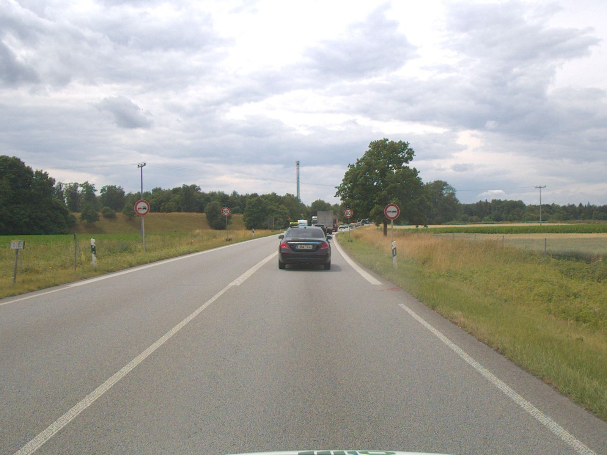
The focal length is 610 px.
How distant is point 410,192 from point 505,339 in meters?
68.1

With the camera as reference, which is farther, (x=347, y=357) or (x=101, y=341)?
(x=101, y=341)

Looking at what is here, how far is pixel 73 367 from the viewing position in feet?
21.3

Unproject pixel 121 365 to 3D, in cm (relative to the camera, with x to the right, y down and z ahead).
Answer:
(-195, 141, 661)

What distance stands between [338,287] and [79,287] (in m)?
6.24

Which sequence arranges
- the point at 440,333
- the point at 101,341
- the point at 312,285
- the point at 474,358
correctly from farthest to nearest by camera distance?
1. the point at 312,285
2. the point at 440,333
3. the point at 101,341
4. the point at 474,358

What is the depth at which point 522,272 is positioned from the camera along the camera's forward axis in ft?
64.5

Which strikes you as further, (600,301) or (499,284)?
(499,284)

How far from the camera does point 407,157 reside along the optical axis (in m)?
76.8

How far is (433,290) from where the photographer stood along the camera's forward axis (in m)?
13.3

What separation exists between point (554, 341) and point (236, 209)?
153ft

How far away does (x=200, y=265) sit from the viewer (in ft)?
75.9

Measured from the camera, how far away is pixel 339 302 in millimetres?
12125

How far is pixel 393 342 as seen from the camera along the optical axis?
319 inches

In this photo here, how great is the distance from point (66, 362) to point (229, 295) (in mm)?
6341

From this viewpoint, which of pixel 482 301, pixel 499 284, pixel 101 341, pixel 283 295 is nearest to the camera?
pixel 101 341

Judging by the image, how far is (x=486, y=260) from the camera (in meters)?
25.6

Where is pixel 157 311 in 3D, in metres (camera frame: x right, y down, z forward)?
(-2.55, 1.39, 10.73)

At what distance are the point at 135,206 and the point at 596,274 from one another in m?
20.5

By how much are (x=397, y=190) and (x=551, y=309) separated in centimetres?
5988

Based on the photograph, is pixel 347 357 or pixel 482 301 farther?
pixel 482 301

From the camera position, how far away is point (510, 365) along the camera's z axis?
6.63 metres

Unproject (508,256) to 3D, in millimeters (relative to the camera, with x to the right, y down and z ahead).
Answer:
(8741, 1187, 25972)
